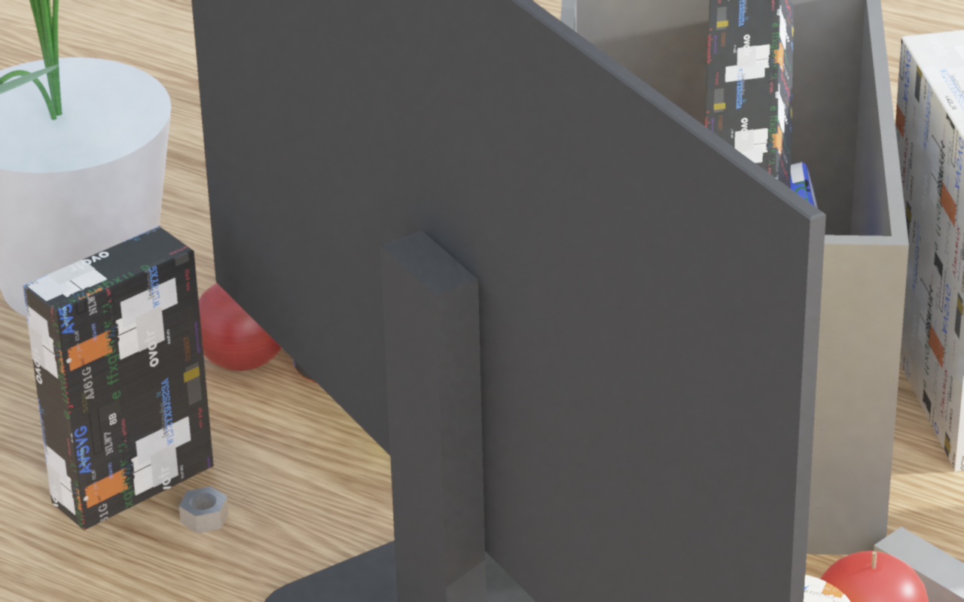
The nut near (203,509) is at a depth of 1.73 meters.
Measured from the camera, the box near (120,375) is 1.70 meters away.
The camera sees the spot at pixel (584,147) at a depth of 1.32 meters.
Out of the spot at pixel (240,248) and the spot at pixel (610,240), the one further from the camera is the spot at pixel (240,248).
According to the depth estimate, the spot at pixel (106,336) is 1.68 meters from the camera.
